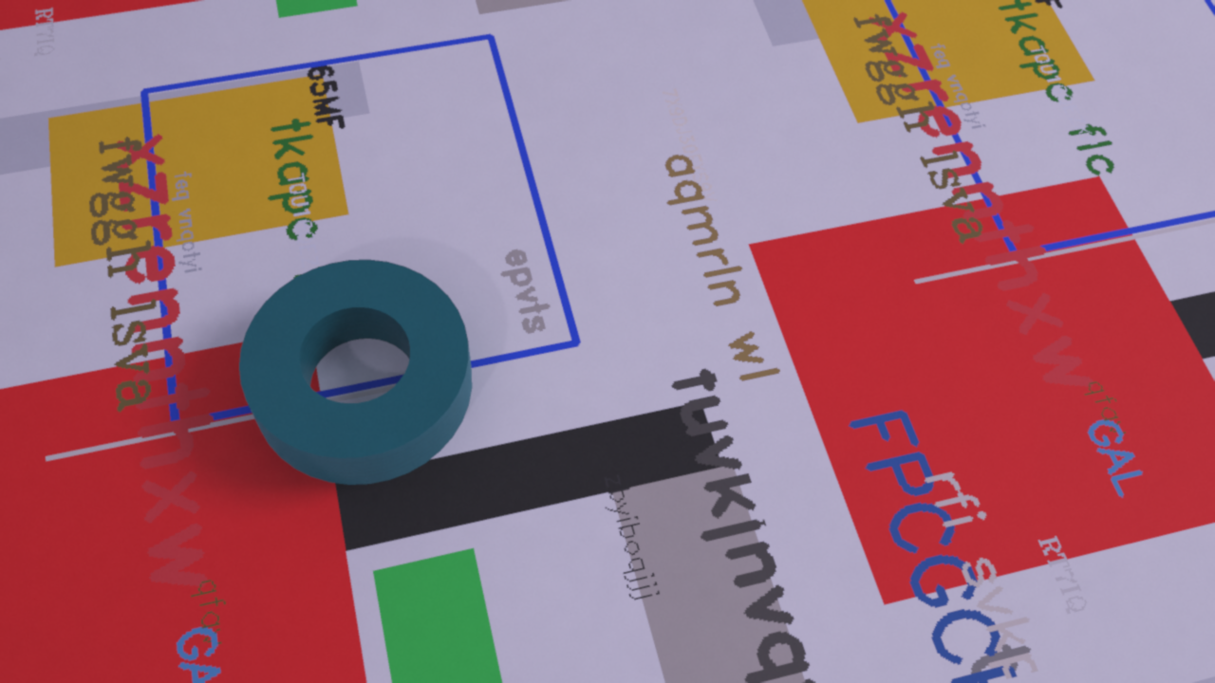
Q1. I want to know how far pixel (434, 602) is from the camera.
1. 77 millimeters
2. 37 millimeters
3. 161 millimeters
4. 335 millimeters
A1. 4

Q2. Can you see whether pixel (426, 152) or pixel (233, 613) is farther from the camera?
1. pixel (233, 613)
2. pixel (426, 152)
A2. 2

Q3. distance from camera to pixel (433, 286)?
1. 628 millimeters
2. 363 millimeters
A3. 2

